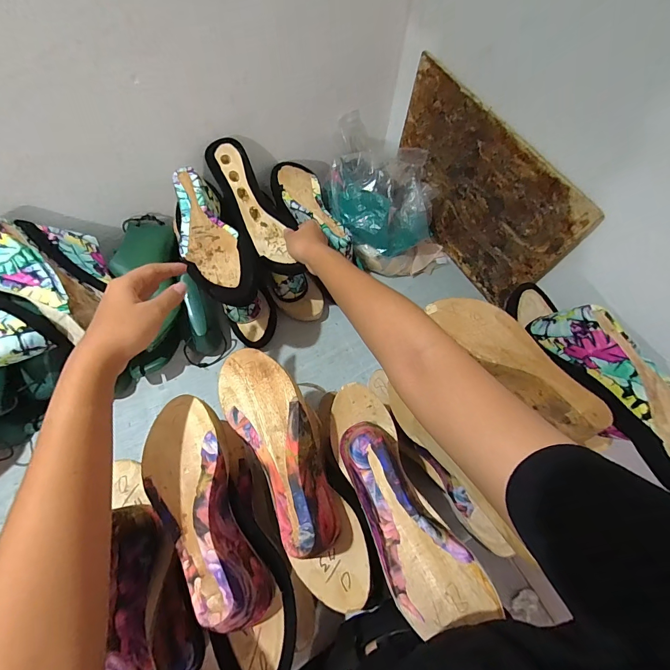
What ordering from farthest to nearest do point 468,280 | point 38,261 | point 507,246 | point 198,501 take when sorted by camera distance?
point 468,280
point 507,246
point 38,261
point 198,501

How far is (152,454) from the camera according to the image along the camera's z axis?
34.0 cm

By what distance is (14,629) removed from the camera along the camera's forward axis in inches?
7.65

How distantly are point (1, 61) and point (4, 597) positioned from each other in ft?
1.627

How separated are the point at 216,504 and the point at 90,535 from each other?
0.109 metres

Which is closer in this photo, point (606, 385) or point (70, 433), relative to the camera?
point (70, 433)

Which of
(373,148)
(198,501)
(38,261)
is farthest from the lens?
(373,148)

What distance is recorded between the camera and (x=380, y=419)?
0.438 metres

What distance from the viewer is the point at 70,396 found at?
263mm

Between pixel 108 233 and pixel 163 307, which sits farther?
pixel 108 233

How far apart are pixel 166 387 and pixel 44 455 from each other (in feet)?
1.142

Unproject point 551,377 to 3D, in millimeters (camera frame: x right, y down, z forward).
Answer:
(233, 46, 375)

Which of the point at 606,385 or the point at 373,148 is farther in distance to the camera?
the point at 373,148

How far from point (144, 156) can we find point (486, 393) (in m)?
0.567

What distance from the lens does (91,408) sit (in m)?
0.264

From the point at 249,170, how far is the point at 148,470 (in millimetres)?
444

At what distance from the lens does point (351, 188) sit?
2.012 ft

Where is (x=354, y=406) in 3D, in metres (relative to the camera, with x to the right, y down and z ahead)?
(0.025, 0.090, 0.439)

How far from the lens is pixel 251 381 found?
36.5cm

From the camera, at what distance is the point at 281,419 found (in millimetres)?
346

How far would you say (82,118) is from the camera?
0.445m

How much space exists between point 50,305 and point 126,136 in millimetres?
252

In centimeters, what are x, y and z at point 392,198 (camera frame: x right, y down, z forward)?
(10.4, -24.5, 62.5)
